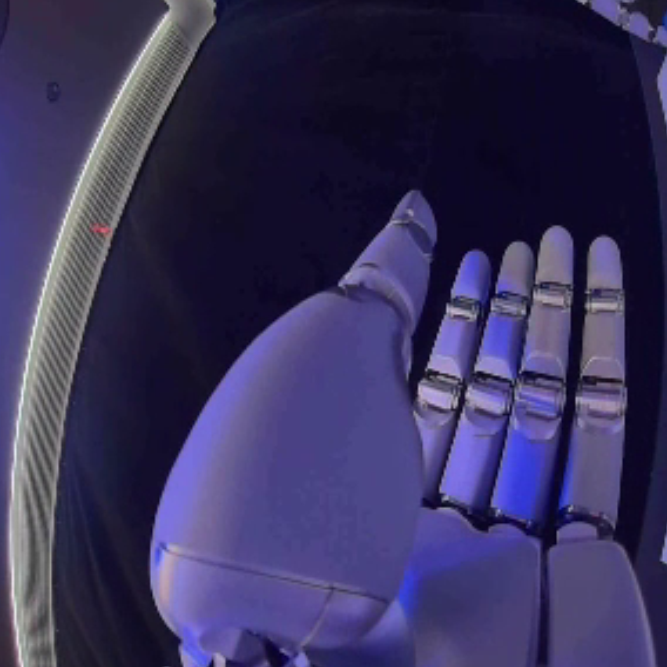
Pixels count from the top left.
How much farther pixel (x=135, y=402) is than pixel (x=452, y=104) from the camera: 10.0 inches.
How much farther pixel (x=127, y=146) is than pixel (x=158, y=240) from the camera: 8.4 inches.
distance from pixel (x=135, y=402) to pixel (x=313, y=254) is roughly 25.2 inches
The photo places pixel (x=245, y=151) at a depth of 33.9 inches.
The distance from the camera to pixel (x=639, y=290) comes out to 14.3 inches.
From where the picture was taken, pixel (x=313, y=254) is about 26.0 inches away.
The distance separating pixel (x=639, y=290) and pixel (x=158, y=240) is roughly 49.1 inches.
